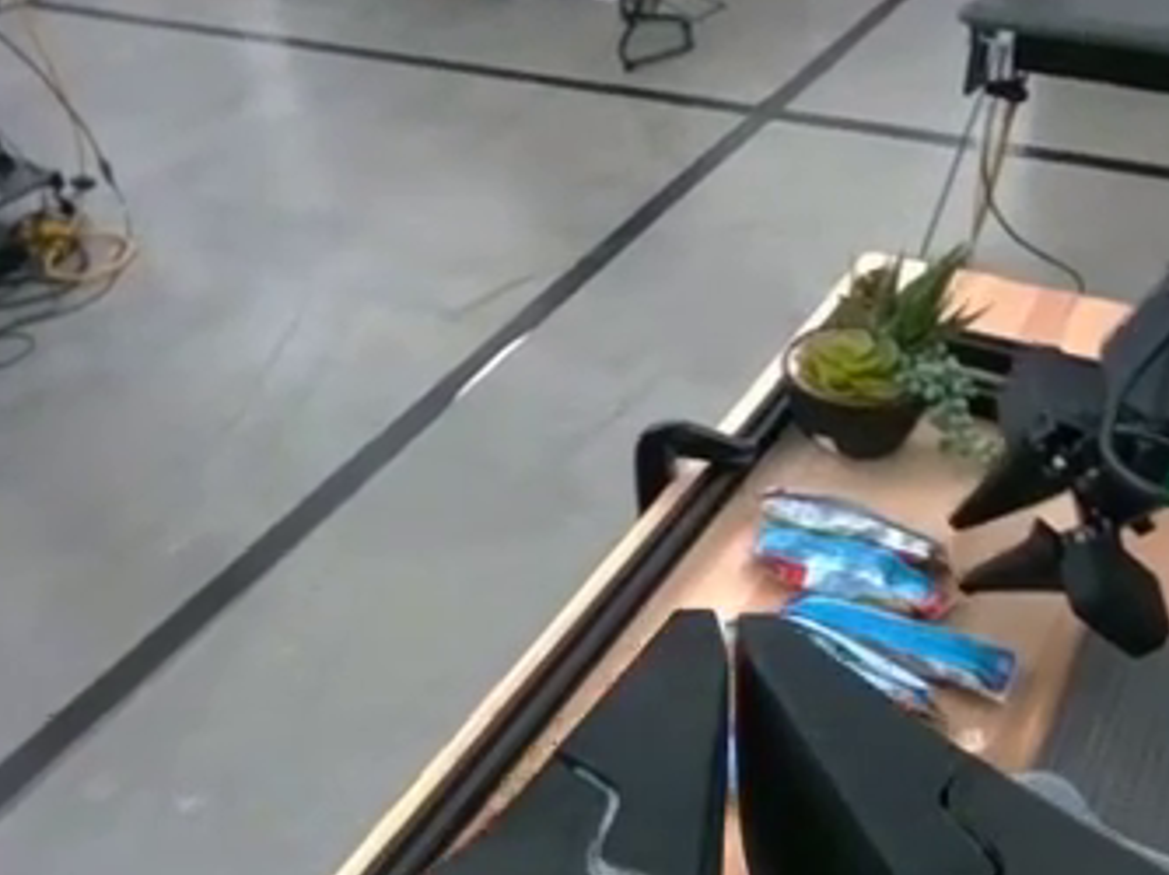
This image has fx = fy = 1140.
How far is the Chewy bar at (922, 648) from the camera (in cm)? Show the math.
Actual size ≈ 12.8 cm
Endpoints: (785, 610), (1014, 675)
Size in pixels = √((1014 - 785)² + (675 - 610)²) = 238 px
Distance from the camera = focal length · actual size / size in pixels = 1140 · 12.8 / 238 = 61.3 cm
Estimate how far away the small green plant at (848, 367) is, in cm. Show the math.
Actual size ≈ 6.8 cm
Endpoints: (796, 367), (901, 367)
Size in pixels = 901 - 796 = 105 px
Distance from the camera = focal length · actual size / size in pixels = 1140 · 6.8 / 105 = 73.8 cm
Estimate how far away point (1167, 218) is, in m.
2.607
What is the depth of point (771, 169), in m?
2.928
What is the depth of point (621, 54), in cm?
366.2
